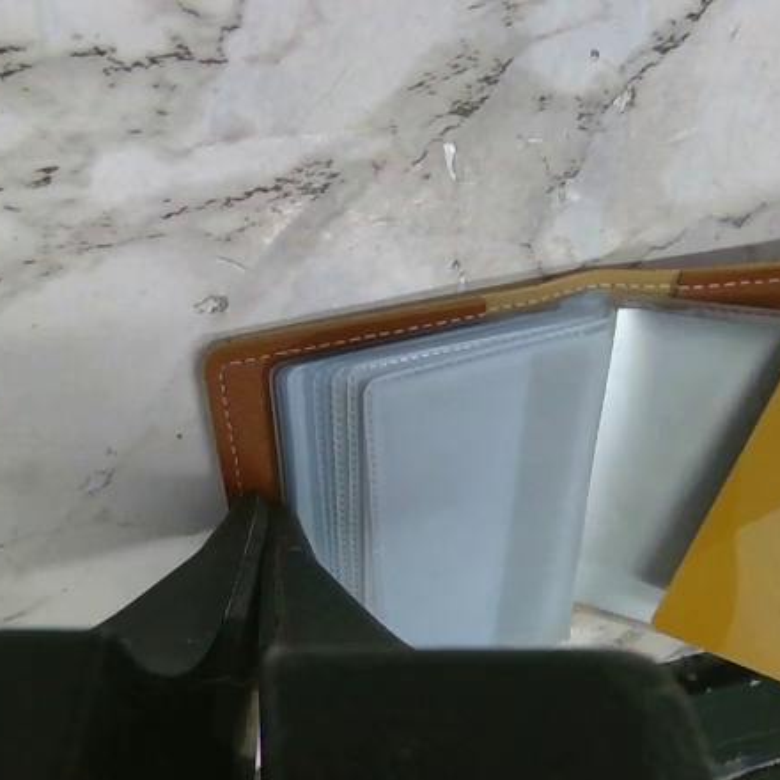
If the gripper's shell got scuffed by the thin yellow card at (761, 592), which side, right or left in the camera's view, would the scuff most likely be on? right
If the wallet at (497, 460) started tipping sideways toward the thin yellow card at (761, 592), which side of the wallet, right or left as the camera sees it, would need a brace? right
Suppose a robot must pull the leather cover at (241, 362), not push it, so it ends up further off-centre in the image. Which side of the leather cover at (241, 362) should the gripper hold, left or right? left
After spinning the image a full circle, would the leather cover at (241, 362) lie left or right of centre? left
